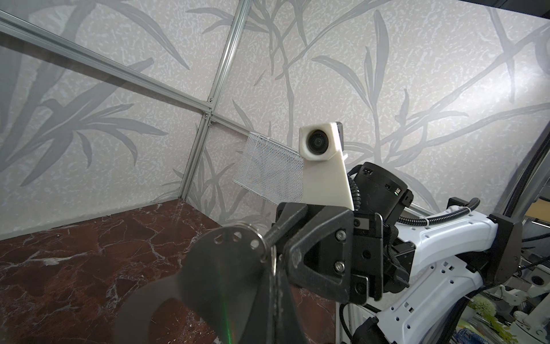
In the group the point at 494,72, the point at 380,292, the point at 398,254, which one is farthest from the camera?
the point at 494,72

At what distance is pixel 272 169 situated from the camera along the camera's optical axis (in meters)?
0.732

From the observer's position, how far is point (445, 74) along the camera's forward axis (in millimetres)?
584

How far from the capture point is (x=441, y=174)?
0.599 metres

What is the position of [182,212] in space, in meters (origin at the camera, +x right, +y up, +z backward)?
(-0.351, -0.149, -0.739)

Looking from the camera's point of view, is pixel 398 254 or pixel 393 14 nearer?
pixel 398 254

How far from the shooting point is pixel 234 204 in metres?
0.824

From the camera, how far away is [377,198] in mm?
223

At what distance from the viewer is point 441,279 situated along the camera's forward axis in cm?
35.1

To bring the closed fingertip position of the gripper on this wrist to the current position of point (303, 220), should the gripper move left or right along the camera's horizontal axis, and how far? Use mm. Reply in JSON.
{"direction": "right", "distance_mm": 26}

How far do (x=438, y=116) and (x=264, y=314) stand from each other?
761 millimetres

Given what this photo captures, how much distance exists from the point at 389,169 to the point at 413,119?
0.531ft

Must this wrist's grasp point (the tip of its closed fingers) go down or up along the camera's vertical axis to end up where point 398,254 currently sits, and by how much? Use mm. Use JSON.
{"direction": "down", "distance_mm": 54}

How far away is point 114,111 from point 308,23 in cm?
68.2

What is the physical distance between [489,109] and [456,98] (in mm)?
87

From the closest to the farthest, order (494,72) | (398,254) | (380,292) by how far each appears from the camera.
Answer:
1. (380,292)
2. (398,254)
3. (494,72)

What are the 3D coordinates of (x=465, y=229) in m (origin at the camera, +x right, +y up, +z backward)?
(0.303, -0.086, -0.304)

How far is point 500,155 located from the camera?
55.3 cm

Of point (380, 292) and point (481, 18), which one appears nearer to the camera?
point (380, 292)

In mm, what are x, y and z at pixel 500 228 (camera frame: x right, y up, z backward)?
(367, -86, -312)

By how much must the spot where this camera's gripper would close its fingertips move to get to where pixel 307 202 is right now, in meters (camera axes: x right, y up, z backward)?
(0.034, 0.023, -0.094)

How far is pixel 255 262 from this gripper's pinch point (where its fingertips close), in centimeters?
1.6

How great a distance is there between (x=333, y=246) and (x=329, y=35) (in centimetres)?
74.7

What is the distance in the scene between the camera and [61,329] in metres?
0.307

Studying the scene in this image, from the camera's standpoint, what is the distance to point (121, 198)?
2.093 ft

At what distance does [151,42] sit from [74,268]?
1.788 ft
